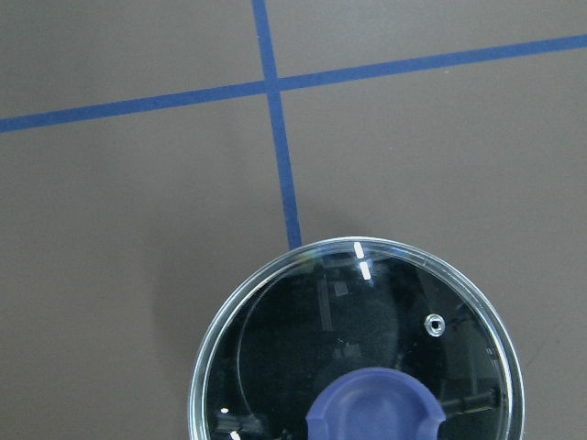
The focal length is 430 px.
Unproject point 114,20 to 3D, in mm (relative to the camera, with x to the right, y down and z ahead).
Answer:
(-136, -152, 321)

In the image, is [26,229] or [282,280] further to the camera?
[26,229]

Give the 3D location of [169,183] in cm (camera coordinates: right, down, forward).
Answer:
(-9.2, -2.8, 31.6)

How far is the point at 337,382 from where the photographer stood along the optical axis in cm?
18.3

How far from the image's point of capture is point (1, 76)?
1.044 ft

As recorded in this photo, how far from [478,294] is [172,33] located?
0.921ft

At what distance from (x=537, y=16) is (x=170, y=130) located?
0.29m

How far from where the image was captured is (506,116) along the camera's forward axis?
1.058 feet

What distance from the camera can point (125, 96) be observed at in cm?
31.9

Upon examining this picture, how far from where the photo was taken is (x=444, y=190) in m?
0.32

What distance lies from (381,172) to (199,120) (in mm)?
141

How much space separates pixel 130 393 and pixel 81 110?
0.697 ft

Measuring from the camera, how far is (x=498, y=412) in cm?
24.3

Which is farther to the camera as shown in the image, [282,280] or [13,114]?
[13,114]

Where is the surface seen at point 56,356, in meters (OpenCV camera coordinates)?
(-0.173, 0.098, 0.309)

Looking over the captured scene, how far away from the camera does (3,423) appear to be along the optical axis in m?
0.31

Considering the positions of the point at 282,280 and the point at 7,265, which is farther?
the point at 7,265

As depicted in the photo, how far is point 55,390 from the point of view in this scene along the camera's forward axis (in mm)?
308

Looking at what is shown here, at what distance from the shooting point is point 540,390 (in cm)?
31.3

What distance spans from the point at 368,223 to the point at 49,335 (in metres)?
0.25

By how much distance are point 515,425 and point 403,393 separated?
0.11 meters
